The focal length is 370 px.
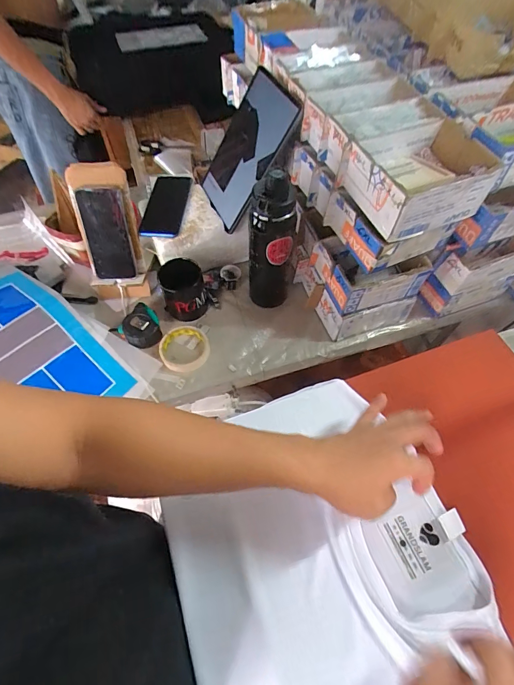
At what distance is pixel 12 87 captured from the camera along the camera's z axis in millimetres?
1128

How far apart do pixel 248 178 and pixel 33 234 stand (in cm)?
56.0

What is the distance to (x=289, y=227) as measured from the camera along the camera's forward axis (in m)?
0.607

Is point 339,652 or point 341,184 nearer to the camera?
point 339,652

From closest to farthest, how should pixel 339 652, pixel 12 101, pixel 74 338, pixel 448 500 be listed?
1. pixel 339 652
2. pixel 448 500
3. pixel 74 338
4. pixel 12 101

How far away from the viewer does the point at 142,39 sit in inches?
53.90

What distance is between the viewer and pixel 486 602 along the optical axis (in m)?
0.385

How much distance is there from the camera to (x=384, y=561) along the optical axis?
41.0cm

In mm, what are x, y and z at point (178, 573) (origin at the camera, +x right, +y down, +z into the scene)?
(-87, 256, 410)

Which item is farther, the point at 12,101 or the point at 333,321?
the point at 12,101

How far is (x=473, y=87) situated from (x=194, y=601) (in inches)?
33.42

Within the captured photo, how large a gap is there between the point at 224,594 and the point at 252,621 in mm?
39

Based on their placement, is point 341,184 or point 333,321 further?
point 333,321

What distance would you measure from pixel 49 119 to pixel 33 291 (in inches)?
31.30

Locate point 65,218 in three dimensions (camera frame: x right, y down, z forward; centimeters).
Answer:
(-41.0, -26.7, 79.3)

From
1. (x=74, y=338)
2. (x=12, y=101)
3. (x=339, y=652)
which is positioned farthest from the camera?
(x=12, y=101)

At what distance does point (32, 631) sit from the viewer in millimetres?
199

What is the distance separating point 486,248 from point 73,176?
0.777 m

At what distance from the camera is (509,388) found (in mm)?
521

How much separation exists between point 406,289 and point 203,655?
593 mm

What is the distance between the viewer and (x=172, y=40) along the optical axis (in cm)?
124.8

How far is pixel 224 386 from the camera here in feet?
2.287

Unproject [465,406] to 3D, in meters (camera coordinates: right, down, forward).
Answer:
(0.289, 0.089, 0.512)
